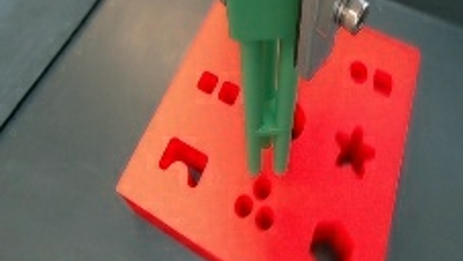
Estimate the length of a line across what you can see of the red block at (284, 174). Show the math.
Actual span ~ 23.4 cm
Edges: (137, 149), (394, 194)
Span in pixels = sqrt((394 - 137)**2 + (194 - 149)**2) = 261 px
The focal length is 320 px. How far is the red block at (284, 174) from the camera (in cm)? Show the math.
Distance from the camera = focal length * actual span / span in pixels = 320 * 23.4 / 261 = 28.7 cm
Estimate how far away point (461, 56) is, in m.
0.393
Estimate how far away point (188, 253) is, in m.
0.306
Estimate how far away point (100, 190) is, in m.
0.334
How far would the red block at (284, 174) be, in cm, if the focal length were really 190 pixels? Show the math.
Distance from the camera = focal length * actual span / span in pixels = 190 * 23.4 / 261 = 17.0 cm
